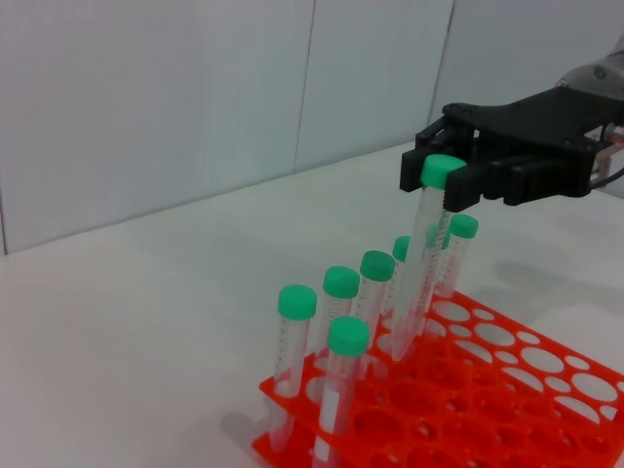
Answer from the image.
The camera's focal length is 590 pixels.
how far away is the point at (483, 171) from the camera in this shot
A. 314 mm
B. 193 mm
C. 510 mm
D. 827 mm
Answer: A
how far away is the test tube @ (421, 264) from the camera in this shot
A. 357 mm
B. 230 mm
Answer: A
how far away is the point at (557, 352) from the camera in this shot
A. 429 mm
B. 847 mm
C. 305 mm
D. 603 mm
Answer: A
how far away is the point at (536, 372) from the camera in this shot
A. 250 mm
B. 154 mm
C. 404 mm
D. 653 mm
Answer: C
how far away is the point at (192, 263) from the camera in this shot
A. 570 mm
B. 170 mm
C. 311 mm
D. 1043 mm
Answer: A
